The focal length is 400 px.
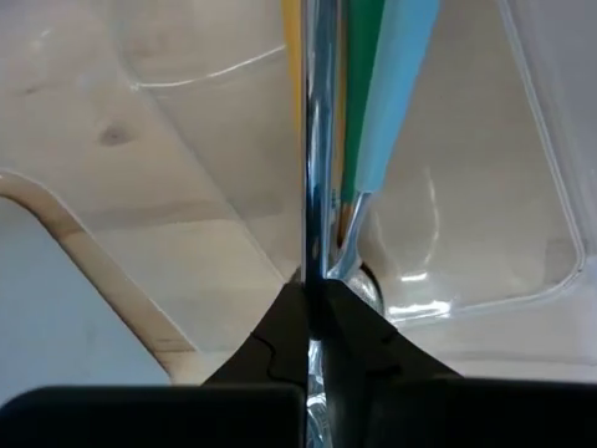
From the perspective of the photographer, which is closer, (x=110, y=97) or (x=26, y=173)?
(x=110, y=97)

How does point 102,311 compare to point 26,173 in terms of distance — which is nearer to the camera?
point 26,173

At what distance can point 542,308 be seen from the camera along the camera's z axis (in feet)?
0.557

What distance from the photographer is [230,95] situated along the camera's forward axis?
0.482 feet

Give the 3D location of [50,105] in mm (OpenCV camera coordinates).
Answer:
(-109, -52, 169)

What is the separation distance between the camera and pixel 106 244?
0.706ft

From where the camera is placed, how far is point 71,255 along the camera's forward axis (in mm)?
229

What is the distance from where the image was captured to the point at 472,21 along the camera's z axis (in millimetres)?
118

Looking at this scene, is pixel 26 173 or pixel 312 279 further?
pixel 26 173

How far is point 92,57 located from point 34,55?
28mm

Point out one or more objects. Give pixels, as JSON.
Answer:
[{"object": "metal utensil", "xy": [312, 149]}]

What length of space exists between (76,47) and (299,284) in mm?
129

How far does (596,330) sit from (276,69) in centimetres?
16.3

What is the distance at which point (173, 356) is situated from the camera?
267 mm

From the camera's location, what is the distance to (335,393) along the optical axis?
3.04 inches

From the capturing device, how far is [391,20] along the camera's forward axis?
0.099 metres

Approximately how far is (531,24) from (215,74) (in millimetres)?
98

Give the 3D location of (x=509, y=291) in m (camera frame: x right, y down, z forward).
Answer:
(0.085, 0.028, 0.168)
